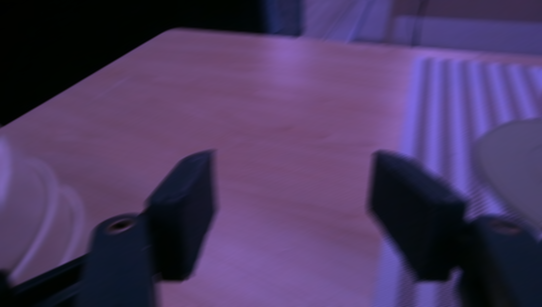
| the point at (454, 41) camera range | 178cm. |
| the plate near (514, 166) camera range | 24cm. |
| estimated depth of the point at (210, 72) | 44cm. |
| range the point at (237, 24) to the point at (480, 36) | 156cm. |
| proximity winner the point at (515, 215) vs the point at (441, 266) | The point at (441, 266). |
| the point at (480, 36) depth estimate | 176cm. |
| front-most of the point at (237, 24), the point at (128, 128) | The point at (128, 128). |
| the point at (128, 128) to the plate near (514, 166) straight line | 41cm. |
